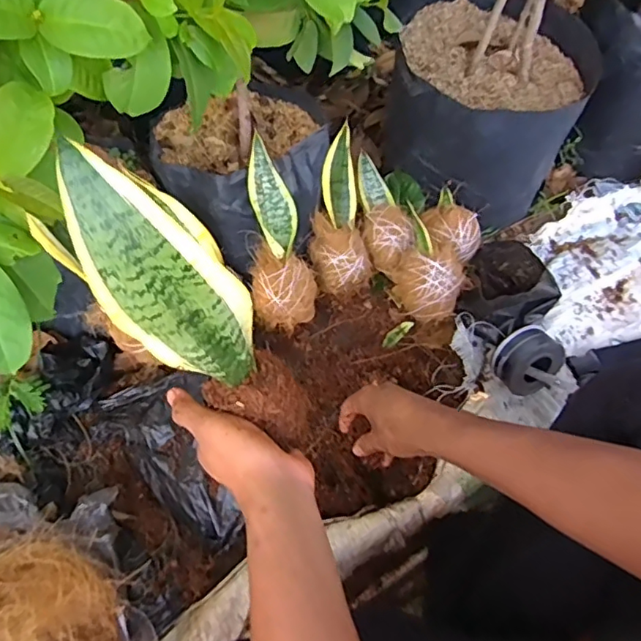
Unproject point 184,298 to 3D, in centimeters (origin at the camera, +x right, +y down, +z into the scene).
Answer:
(-8.1, -1.3, 32.4)

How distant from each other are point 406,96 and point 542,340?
0.357m

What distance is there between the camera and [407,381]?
0.714 metres

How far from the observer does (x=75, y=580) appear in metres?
0.461

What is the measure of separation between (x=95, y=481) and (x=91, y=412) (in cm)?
8.3

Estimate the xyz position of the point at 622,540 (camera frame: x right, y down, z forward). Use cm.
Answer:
(22.1, 16.1, 39.7)

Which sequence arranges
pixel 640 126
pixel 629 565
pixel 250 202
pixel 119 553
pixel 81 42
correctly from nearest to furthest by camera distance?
pixel 81 42 < pixel 629 565 < pixel 119 553 < pixel 250 202 < pixel 640 126

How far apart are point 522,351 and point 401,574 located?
0.295 meters

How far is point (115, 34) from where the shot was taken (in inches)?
13.45

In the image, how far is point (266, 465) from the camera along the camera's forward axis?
0.388 meters

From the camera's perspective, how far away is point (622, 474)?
1.302ft

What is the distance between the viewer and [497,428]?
47.9cm

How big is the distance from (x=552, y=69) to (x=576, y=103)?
9.9cm

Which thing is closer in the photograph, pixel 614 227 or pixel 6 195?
pixel 6 195

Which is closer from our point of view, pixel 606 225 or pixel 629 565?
pixel 629 565

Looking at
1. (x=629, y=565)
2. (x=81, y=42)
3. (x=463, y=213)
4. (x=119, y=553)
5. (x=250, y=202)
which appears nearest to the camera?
(x=81, y=42)

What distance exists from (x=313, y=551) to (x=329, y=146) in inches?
20.10

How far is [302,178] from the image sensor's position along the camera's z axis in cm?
69.5

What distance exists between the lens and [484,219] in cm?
80.8

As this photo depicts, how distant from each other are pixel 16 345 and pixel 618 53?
0.843 meters

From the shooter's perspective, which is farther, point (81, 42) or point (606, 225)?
point (606, 225)

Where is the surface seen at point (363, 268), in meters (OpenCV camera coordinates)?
(0.060, -0.072, 0.755)

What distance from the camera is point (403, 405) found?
1.771ft
